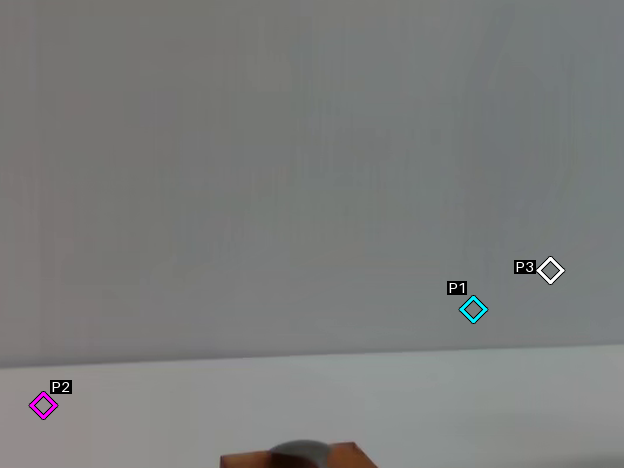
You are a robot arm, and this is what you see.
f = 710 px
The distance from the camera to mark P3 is 53 cm.
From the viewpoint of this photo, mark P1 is 52 cm away.
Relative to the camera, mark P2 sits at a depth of 40 cm.
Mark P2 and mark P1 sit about 30 cm from each other.
